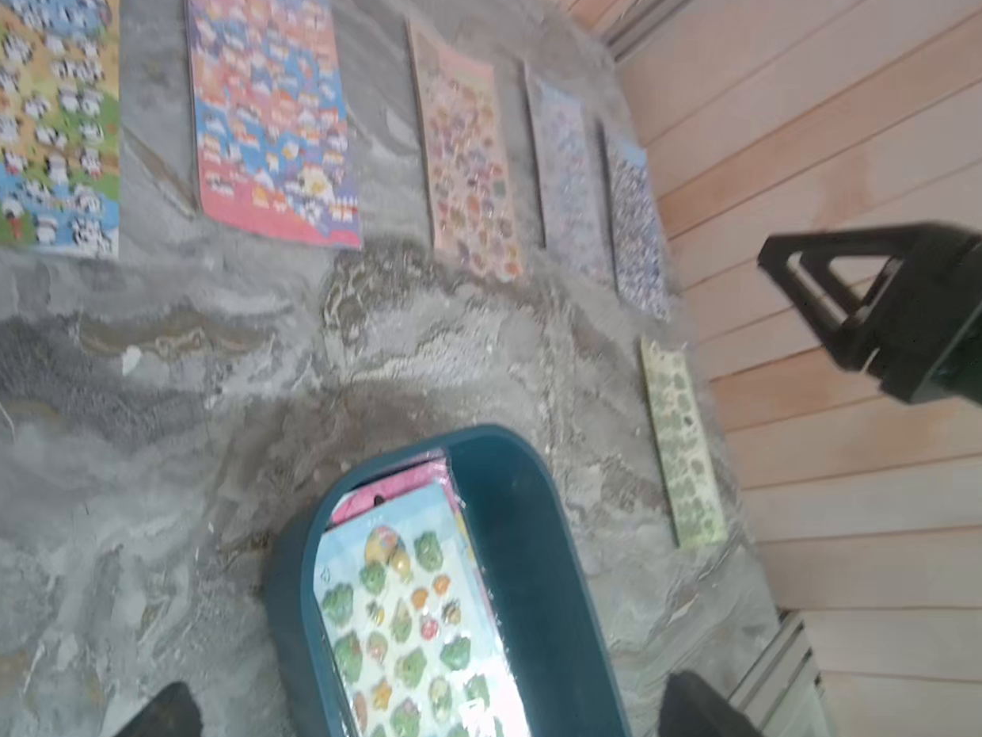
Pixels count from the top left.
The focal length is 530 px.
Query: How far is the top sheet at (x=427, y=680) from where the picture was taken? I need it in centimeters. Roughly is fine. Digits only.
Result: 27
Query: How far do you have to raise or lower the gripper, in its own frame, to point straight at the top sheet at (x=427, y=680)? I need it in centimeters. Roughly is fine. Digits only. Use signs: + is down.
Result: 15
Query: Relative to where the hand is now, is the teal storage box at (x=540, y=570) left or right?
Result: right
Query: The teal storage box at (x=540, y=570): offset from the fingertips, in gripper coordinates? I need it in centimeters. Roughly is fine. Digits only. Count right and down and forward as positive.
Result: [6, 13, 17]
